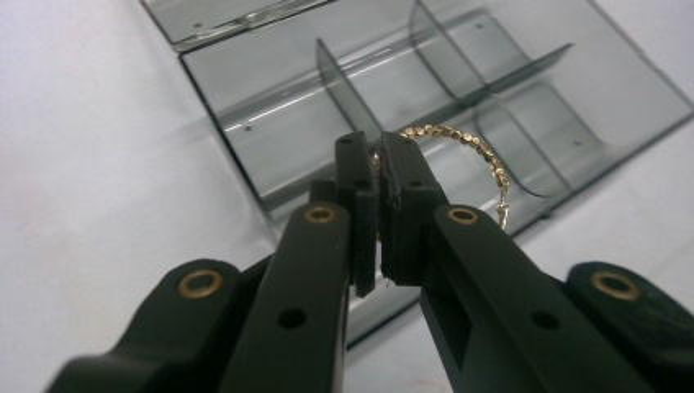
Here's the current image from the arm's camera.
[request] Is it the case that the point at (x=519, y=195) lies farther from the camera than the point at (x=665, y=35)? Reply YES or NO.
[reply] NO
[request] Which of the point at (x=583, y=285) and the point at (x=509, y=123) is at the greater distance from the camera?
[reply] the point at (x=509, y=123)
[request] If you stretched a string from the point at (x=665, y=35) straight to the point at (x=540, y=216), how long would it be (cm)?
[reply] ~16.9 cm
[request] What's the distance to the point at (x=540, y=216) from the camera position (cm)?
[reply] ~17.7 cm
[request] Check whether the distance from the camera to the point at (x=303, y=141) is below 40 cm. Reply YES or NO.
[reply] YES
